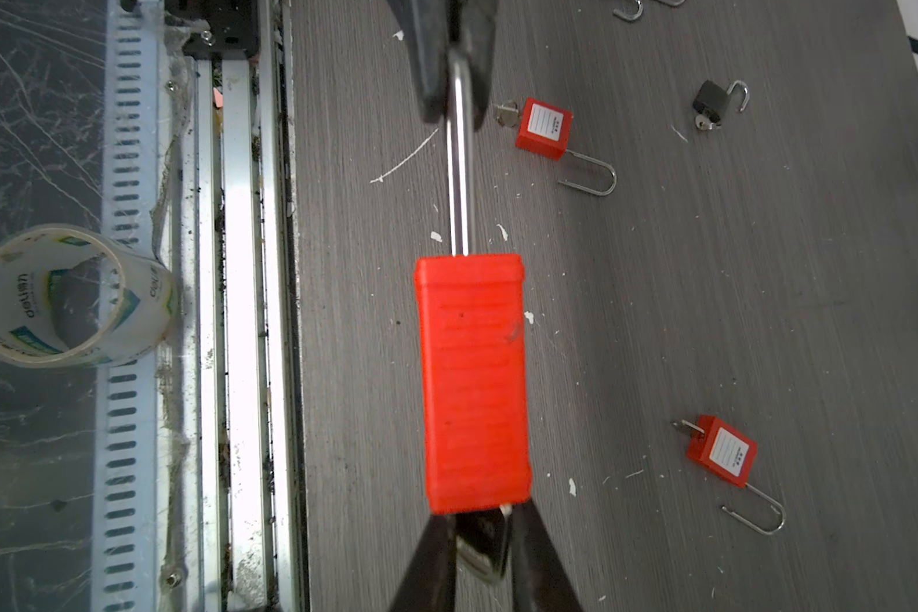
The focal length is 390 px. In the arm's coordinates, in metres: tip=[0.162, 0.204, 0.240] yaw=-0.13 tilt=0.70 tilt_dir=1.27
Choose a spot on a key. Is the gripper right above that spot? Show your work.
Key: at (485, 540)
Where the gripper would land: (483, 512)
Offset right in the image ~ -0.001 m
Offset up in the image ~ -0.002 m
Image right, in the arm's axes = (cos(yaw), sin(yaw)) = (cos(-0.13), sin(-0.13)) = (0.992, -0.130)
Image up, in the arm's axes = (-sin(yaw), cos(yaw)) = (0.130, 0.992)
Move = offset right * image right + offset up * image up = -0.001 * (0.992, -0.130) + (-0.002) * (0.130, 0.992) = (-0.001, -0.002) m
Goal = tip + move = (0.162, 0.204) + (-0.001, -0.002) = (0.161, 0.202) m
Length of the move = sqrt((-0.001)**2 + (-0.002)**2) = 0.002 m
Lined up (within 0.02 m)? 0.002 < 0.02, so yes
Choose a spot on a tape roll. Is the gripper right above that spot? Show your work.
Tape roll: at (70, 294)
Where the gripper would land: (483, 512)
Offset right in the image ~ -0.276 m
Offset up in the image ~ 0.092 m
Image right, in the arm's axes = (cos(yaw), sin(yaw)) = (cos(-0.13), sin(-0.13)) = (0.992, -0.130)
Image up, in the arm's axes = (-sin(yaw), cos(yaw)) = (0.130, 0.992)
Move = offset right * image right + offset up * image up = -0.276 * (0.992, -0.130) + 0.092 * (0.130, 0.992) = (-0.262, 0.127) m
Goal = tip + move = (0.162, 0.204) + (-0.262, 0.127) = (-0.100, 0.331) m
Length of the move = sqrt((-0.262)**2 + 0.127**2) = 0.291 m
Lined up (within 0.02 m)? 0.291 >= 0.02, so no
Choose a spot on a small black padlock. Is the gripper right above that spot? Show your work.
Small black padlock: at (711, 98)
Where the gripper would land: (483, 512)
Offset right in the image ~ 0.268 m
Offset up in the image ~ 0.295 m
Image right, in the arm's axes = (cos(yaw), sin(yaw)) = (cos(-0.13), sin(-0.13)) = (0.992, -0.130)
Image up, in the arm's axes = (-sin(yaw), cos(yaw)) = (0.130, 0.992)
Move = offset right * image right + offset up * image up = 0.268 * (0.992, -0.130) + 0.295 * (0.130, 0.992) = (0.304, 0.258) m
Goal = tip + move = (0.162, 0.204) + (0.304, 0.258) = (0.466, 0.462) m
Length of the move = sqrt(0.304**2 + 0.258**2) = 0.399 m
Lined up (within 0.02 m)? 0.399 >= 0.02, so no
